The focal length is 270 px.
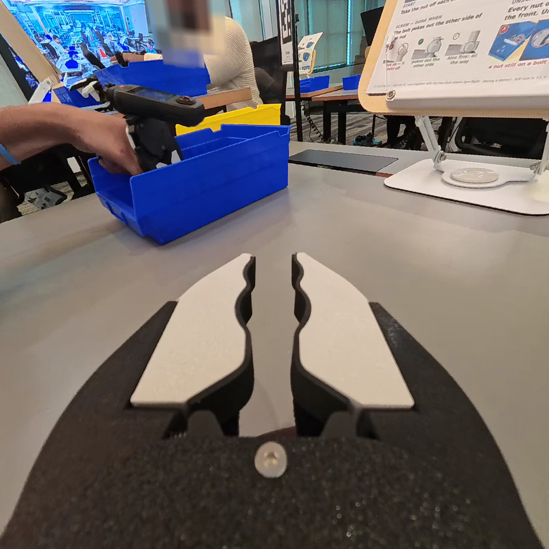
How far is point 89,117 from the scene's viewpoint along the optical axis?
364 millimetres

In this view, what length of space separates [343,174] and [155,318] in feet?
1.709

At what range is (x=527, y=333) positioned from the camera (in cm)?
19.9

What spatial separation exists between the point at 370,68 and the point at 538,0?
181 mm

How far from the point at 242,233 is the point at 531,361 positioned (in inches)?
12.77

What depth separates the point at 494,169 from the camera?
0.437 meters

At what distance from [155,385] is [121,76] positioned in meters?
0.976

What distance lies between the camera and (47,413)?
0.198 m

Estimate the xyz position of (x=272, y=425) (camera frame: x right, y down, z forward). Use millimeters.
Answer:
(-2, 97, 171)

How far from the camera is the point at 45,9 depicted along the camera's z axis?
2.592m

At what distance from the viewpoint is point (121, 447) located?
54 mm

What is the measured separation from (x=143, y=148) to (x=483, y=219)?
0.459 meters

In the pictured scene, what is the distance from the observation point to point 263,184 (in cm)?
46.6

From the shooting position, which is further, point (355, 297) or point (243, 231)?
point (243, 231)

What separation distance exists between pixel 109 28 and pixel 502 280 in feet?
14.251

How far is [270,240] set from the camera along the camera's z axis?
0.360 meters

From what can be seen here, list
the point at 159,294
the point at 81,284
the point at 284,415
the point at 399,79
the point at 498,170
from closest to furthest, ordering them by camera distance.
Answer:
the point at 284,415 → the point at 159,294 → the point at 81,284 → the point at 399,79 → the point at 498,170

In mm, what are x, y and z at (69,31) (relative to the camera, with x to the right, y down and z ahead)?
(-2118, -2505, 2748)

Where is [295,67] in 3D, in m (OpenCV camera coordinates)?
(0.081, -0.811, 1.042)

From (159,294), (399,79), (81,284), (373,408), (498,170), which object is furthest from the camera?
(498,170)

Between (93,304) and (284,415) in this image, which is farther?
(93,304)

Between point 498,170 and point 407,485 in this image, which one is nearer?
point 407,485

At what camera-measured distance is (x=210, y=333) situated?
0.081 m
